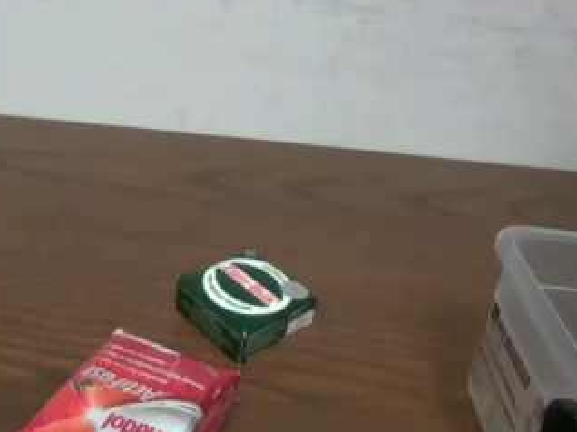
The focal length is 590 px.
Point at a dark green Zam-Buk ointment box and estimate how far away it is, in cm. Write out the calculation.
Position in the image: (245, 304)
Edge pixels: (209, 268), (283, 336)
Span in pixels = sqrt((283 - 209)**2 + (336 - 268)**2) = 100 px
Physical span ~ 6.1 cm
Distance = focal length * physical span / span in pixels = 590 * 6.1 / 100 = 36.0 cm
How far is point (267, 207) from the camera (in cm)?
50.3
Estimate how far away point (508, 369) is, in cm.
28.1
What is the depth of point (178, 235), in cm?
45.5
